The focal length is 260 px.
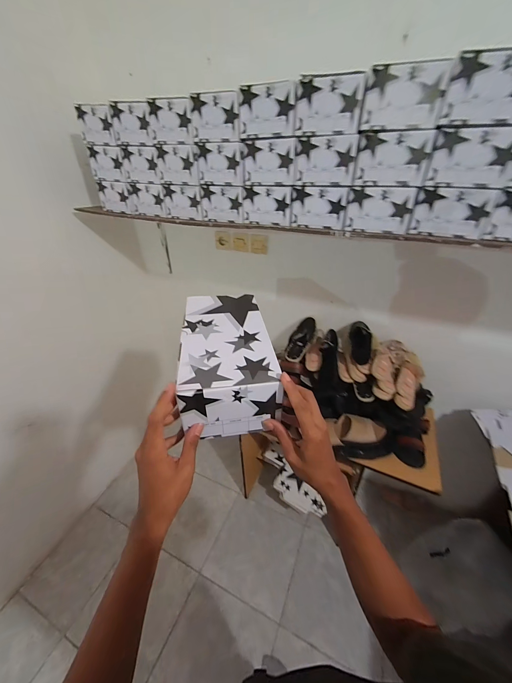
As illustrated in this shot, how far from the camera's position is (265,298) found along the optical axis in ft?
4.207

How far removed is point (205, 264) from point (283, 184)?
0.685m

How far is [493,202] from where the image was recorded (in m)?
0.569

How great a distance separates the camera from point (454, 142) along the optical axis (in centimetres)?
54.9

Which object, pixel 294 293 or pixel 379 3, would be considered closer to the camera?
pixel 379 3

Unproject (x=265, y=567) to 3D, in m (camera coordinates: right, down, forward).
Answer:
(0.048, 1.119, 1.321)

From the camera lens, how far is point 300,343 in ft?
3.691

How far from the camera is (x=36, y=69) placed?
0.885 metres

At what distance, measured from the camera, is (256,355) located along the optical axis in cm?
40.5

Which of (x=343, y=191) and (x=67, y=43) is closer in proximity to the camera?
(x=343, y=191)

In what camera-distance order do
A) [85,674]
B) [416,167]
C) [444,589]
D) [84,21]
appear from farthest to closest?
[444,589] > [84,21] > [416,167] > [85,674]

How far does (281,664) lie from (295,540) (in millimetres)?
420

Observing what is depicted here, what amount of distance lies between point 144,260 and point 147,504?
1.397 meters

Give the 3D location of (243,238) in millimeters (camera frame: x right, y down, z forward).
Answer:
(-56, -453, 1150)

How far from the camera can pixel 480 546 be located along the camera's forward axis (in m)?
1.250

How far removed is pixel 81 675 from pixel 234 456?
4.890 feet

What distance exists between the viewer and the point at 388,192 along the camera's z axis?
2.040 feet

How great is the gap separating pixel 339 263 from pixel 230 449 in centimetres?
132.4

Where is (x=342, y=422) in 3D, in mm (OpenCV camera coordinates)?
(324, 304, 996)

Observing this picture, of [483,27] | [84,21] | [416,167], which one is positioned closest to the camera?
[416,167]

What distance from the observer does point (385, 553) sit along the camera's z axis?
0.372m

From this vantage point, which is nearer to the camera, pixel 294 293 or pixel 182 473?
pixel 182 473

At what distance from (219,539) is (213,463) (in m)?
0.411
